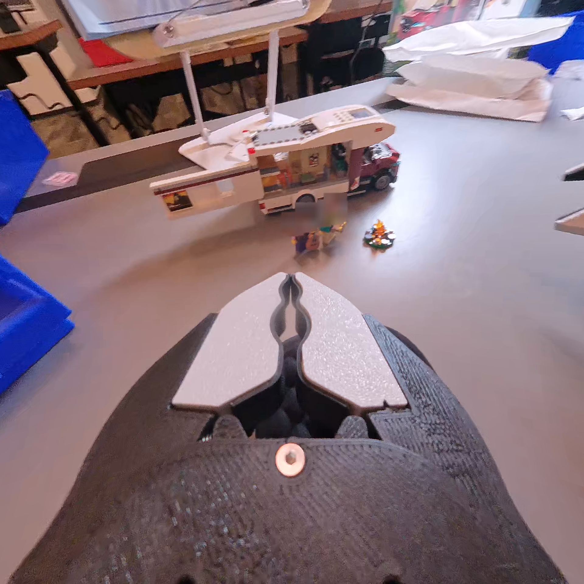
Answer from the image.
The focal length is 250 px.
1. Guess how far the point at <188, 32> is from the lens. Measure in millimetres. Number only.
286
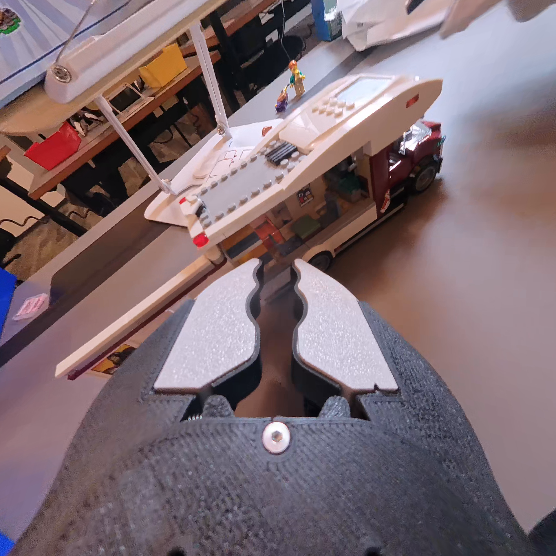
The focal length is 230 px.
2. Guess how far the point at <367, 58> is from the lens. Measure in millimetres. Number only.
365
